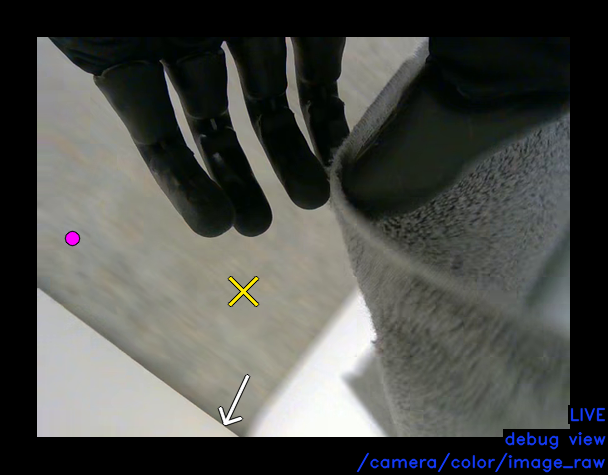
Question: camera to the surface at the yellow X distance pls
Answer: 62.8 centimetres

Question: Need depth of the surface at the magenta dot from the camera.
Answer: 58.6 centimetres

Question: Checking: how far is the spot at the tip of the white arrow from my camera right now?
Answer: 61.5 centimetres

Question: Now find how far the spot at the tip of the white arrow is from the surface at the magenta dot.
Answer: 44.4 centimetres

